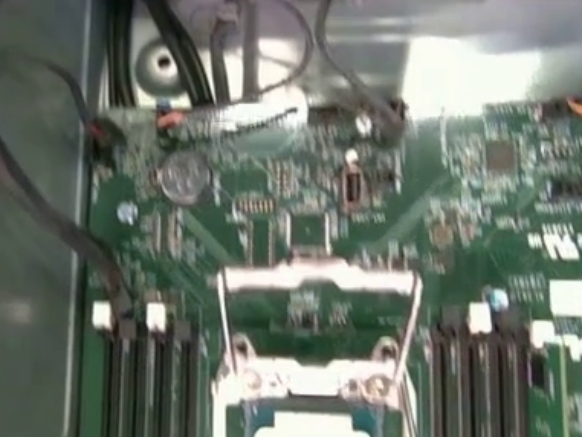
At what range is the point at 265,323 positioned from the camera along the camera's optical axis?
236mm

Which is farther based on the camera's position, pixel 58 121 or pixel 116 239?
pixel 116 239

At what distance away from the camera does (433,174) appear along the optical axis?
9.54 inches

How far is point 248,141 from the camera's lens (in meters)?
0.244

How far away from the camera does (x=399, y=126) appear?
0.781 ft

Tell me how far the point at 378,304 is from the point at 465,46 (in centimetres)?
11.6

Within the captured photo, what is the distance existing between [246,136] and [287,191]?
0.028 m

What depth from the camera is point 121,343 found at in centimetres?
23.2

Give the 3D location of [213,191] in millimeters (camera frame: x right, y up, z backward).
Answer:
(-32, 11, -242)

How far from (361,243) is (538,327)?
0.221 feet

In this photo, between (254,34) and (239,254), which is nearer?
(239,254)

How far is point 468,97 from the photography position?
259mm

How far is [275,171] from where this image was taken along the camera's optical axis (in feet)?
0.796

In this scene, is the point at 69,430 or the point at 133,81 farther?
the point at 133,81

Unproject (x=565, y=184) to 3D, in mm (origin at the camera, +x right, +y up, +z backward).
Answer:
(104, 13, -240)

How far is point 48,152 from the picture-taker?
206 millimetres

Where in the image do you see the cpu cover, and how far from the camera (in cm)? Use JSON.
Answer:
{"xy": [318, 272], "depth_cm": 23.7}

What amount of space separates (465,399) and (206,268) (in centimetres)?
10.7
